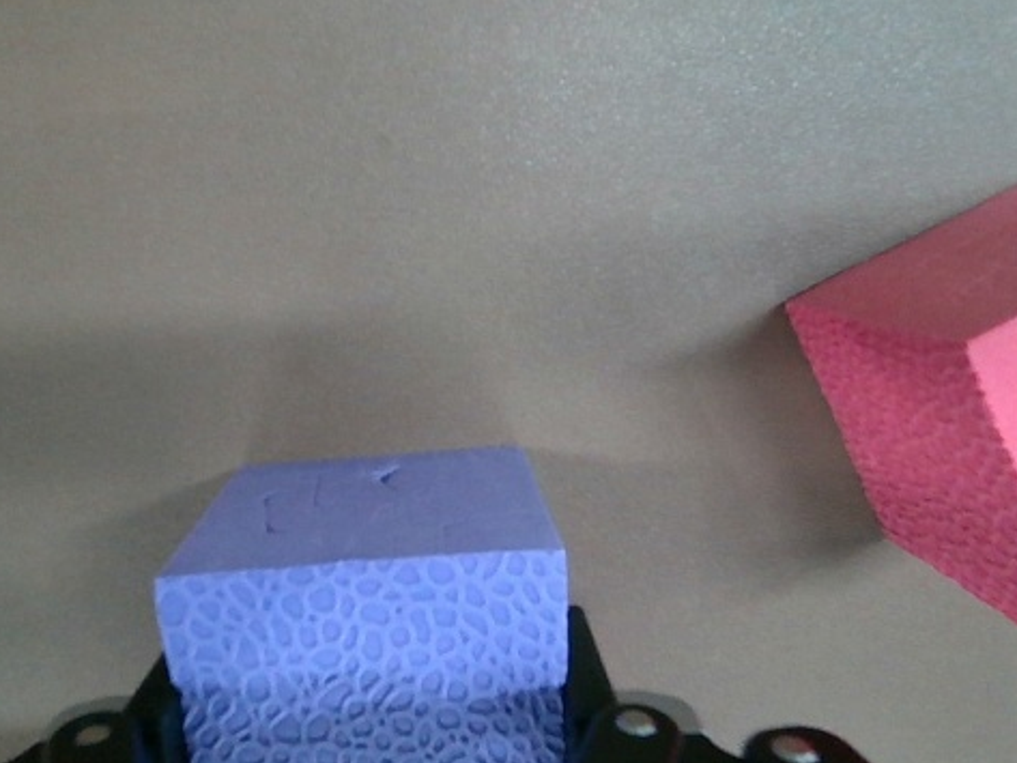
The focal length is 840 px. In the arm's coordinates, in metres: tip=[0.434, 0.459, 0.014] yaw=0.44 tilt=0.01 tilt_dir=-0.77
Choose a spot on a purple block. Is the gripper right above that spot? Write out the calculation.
Purple block: at (362, 613)
Where the gripper would land: (386, 641)
Gap right in the picture ~ 0.000 m
Gap up in the picture ~ 0.025 m
Picture right, in the arm's axes = (cos(yaw), sin(yaw)) = (cos(0.44), sin(0.44)) = (0.905, 0.426)
Picture up, in the arm's axes = (-sin(yaw), cos(yaw)) = (-0.426, 0.905)
Move = gap right * picture right + gap up * picture up = 0.000 * (0.905, 0.426) + 0.025 * (-0.426, 0.905) = (-0.011, 0.023) m
Target = tip + move = (0.434, 0.459) + (-0.011, 0.023) = (0.423, 0.482) m
Length of the move = sqrt((-0.011)**2 + 0.023**2) = 0.025 m
Lined up (within 0.02 m)? 0.025 >= 0.02, so no
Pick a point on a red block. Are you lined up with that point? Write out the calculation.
Red block: at (964, 351)
Where the gripper would land: (386, 641)
Gap right in the picture ~ 0.087 m
Gap up in the picture ~ 0.062 m
Picture right, in the arm's axes = (cos(yaw), sin(yaw)) = (cos(0.44), sin(0.44)) = (0.905, 0.426)
Picture up, in the arm's axes = (-sin(yaw), cos(yaw)) = (-0.426, 0.905)
Move = gap right * picture right + gap up * picture up = 0.087 * (0.905, 0.426) + 0.062 * (-0.426, 0.905) = (0.052, 0.093) m
Target = tip + move = (0.434, 0.459) + (0.052, 0.093) = (0.486, 0.552) m
Length of the move = sqrt(0.052**2 + 0.093**2) = 0.107 m
Lined up (within 0.02 m)? 0.107 >= 0.02, so no
